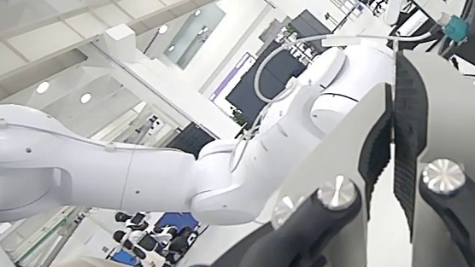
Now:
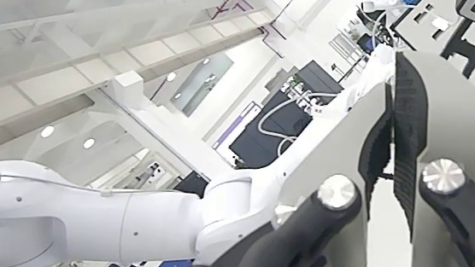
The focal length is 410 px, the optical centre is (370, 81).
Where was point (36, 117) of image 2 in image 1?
[30, 73]
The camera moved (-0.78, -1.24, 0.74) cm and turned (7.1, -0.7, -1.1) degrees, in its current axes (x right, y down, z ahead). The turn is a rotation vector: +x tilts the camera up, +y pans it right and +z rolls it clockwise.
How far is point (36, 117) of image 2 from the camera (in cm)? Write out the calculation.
Match in image 1: (30, 73)
Lens distortion: too large to triangulate
Depth by eye: about 432.7 cm
